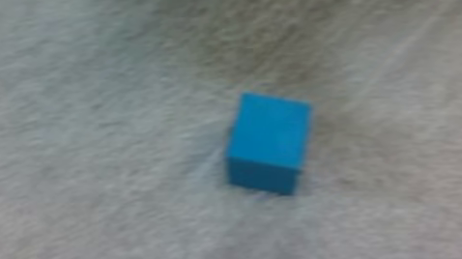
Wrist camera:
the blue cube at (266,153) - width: 3.6 centimeters
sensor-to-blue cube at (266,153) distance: 28.5 centimeters
